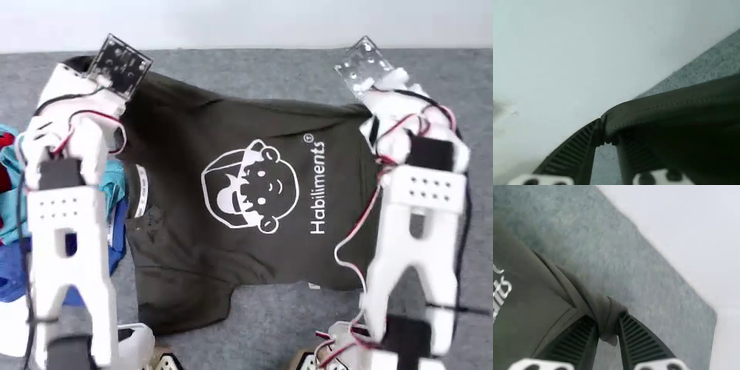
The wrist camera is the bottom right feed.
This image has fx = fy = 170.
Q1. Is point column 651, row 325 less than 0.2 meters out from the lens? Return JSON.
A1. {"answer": false}

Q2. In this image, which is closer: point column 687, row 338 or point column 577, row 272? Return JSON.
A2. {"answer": "point column 577, row 272"}

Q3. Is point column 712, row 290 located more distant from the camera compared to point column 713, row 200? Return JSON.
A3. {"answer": true}

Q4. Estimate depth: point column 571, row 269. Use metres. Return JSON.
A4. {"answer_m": 0.297}

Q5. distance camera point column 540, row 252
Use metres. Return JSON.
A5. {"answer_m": 0.271}

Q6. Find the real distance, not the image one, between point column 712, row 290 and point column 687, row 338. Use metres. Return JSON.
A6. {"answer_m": 0.145}

